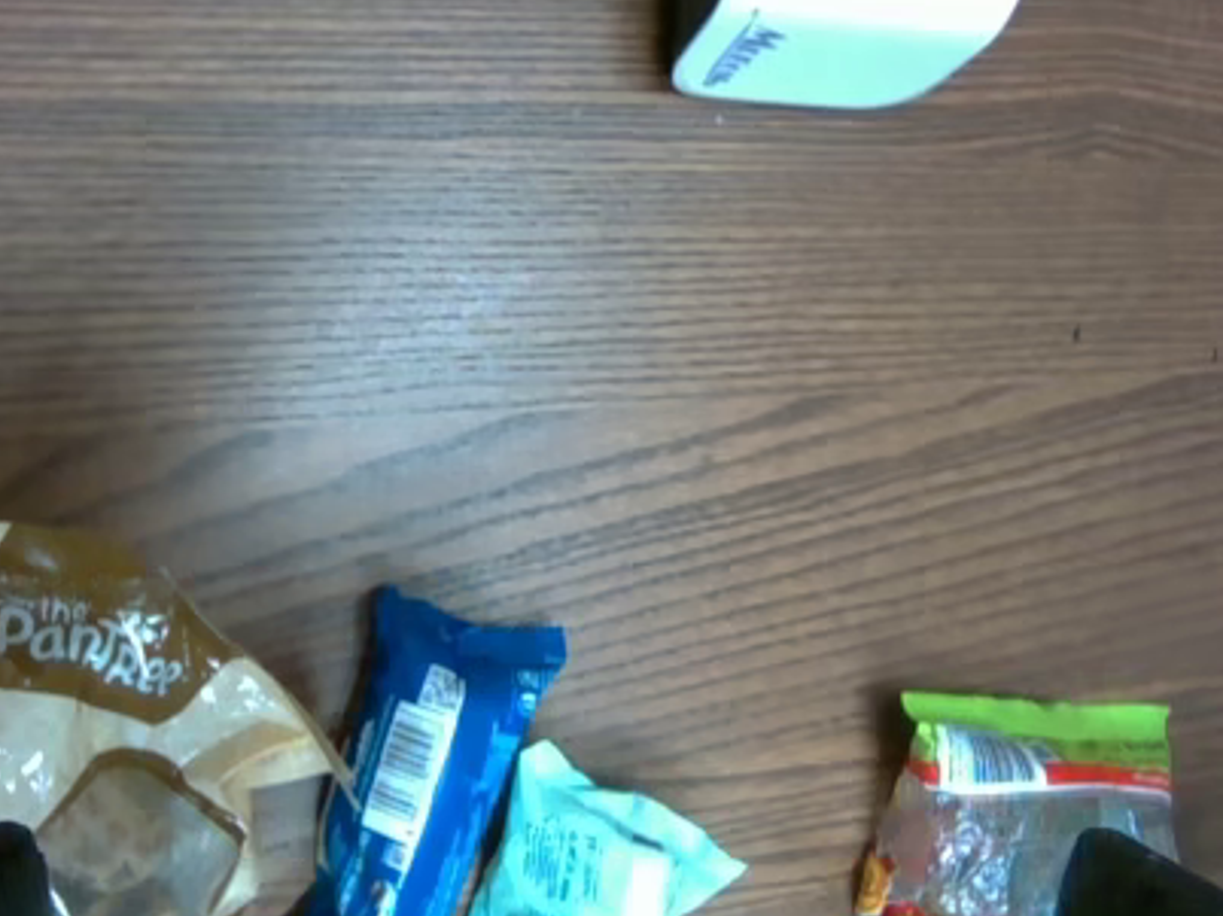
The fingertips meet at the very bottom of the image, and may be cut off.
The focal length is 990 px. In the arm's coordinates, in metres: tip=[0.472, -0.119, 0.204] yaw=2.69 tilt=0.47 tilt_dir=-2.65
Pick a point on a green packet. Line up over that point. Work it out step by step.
Green packet: pixel (606, 865)
Where the gripper would land: (334, 587)
Offset right in the picture ≈ 0.074 m
Offset up in the picture ≈ -0.077 m
Picture right, in the arm's axes = (cos(yaw), sin(yaw)) = (cos(2.69), sin(2.69)) = (-0.900, 0.436)
Picture up, in the arm's axes = (-sin(yaw), cos(yaw)) = (-0.436, -0.900)
Move = offset right × picture right + offset up × picture up = 0.074 × (-0.900, 0.436) + (-0.077) × (-0.436, -0.900) = (-0.033, 0.102) m
Target = tip + move = (0.472, -0.119) + (-0.033, 0.102) = (0.439, -0.017) m
Length of the move = √((-0.033)² + 0.102²) = 0.107 m
Lined up before moving (within 0.02 m)? 0.107 ≥ 0.02, so no
